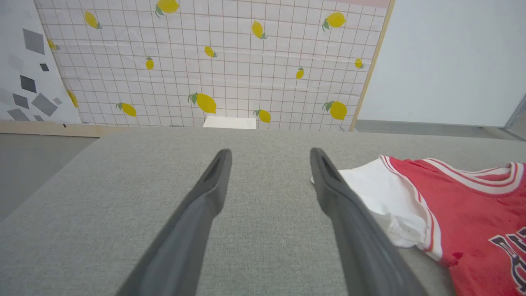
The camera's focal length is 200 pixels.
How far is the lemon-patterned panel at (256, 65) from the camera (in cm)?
79.2
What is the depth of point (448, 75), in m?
1.018
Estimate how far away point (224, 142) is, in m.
0.340
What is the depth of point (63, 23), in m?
0.666
